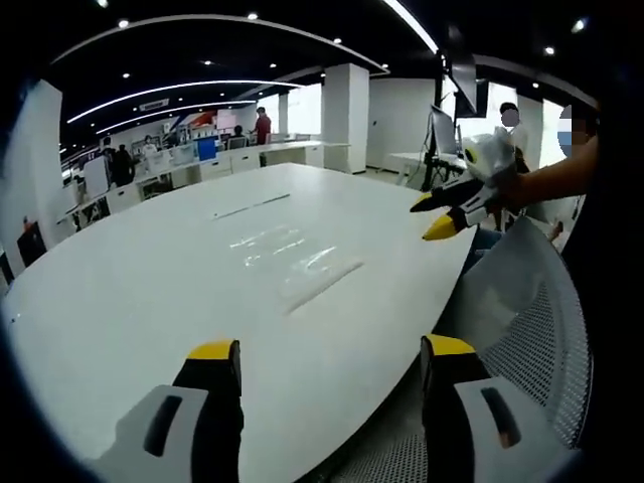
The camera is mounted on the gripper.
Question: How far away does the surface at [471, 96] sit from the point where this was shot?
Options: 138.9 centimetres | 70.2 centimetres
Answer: 70.2 centimetres

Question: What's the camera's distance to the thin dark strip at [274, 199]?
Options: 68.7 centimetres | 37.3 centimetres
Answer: 68.7 centimetres

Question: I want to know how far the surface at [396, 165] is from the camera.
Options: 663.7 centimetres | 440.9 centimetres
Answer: 440.9 centimetres

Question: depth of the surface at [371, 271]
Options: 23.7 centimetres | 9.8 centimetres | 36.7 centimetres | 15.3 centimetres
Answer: 36.7 centimetres

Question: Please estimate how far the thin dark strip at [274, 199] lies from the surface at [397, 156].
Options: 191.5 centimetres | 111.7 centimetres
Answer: 191.5 centimetres

